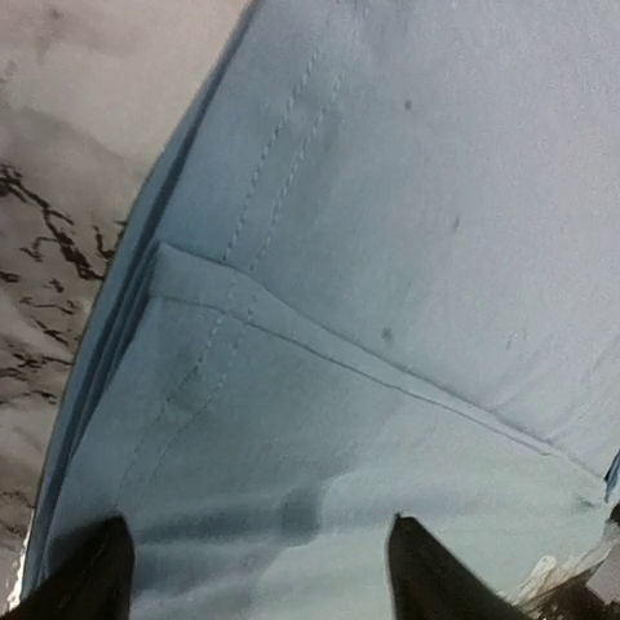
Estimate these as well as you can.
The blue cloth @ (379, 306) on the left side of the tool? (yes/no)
no
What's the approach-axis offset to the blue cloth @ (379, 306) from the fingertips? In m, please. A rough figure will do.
~0.03 m
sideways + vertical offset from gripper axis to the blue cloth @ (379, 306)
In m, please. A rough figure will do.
right: 0.03 m, up: 0.05 m
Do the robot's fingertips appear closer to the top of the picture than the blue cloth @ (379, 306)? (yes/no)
no
